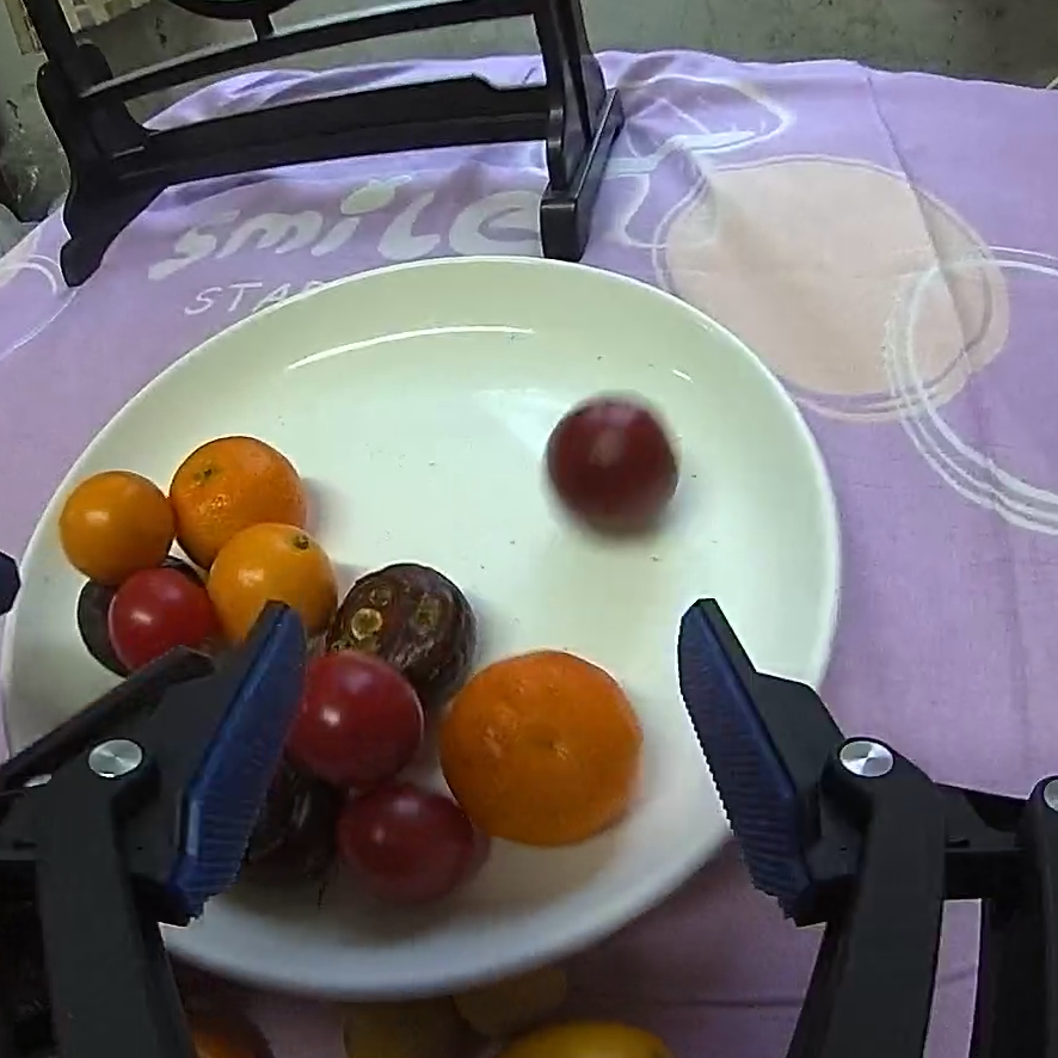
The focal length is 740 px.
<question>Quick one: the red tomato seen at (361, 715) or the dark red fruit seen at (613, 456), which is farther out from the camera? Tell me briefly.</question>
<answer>I'd go with the dark red fruit.</answer>
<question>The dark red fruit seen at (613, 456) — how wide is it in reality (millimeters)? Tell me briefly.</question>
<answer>34 mm, roughly.</answer>
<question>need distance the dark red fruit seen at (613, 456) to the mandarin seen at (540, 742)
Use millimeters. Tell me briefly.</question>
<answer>It's about 82 mm.</answer>
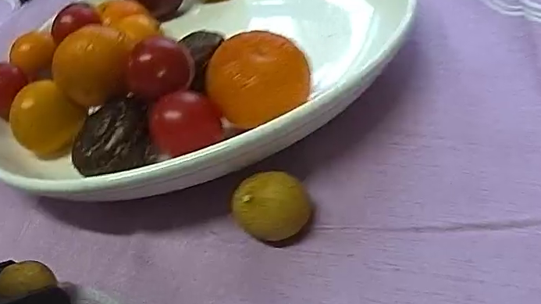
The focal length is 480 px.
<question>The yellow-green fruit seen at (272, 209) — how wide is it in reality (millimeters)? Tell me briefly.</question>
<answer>26 mm, roughly.</answer>
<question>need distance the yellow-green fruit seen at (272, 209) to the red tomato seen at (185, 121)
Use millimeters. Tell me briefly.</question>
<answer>It's about 51 mm.</answer>
